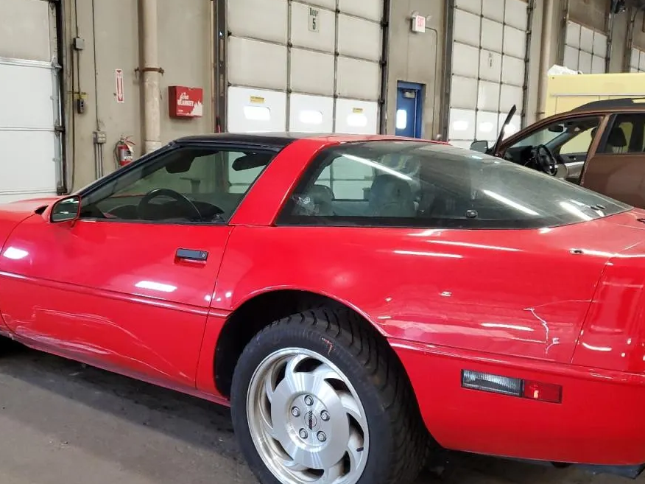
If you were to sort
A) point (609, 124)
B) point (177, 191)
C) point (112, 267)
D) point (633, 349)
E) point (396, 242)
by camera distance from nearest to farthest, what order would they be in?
1. point (633, 349)
2. point (396, 242)
3. point (112, 267)
4. point (177, 191)
5. point (609, 124)

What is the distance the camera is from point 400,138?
290 centimetres

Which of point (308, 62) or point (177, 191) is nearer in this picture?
point (177, 191)

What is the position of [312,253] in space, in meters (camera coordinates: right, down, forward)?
(-0.03, 0.04, 2.14)

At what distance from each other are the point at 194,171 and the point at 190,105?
5.01 m

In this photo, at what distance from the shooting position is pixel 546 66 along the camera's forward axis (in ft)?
54.6

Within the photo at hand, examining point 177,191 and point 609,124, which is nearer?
point 177,191

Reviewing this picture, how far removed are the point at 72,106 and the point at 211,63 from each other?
2148 millimetres

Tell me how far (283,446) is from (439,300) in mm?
773

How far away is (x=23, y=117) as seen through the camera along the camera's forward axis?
7633 mm

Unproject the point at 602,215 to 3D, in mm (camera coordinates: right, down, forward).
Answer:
(937, -87, 2338)

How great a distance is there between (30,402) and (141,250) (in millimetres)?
1059

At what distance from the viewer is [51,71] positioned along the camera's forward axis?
783 centimetres

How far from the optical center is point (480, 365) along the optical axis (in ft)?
5.92

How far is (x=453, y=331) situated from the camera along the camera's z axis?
6.05 ft

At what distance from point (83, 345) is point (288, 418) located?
3.45 ft

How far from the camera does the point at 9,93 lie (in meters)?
7.48

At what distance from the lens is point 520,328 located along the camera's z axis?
1757mm

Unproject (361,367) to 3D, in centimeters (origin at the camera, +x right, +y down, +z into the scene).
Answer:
(11, 36, 197)

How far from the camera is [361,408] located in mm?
2007

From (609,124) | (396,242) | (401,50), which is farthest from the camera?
(401,50)

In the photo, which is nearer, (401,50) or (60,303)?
(60,303)

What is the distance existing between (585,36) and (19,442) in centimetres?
1904
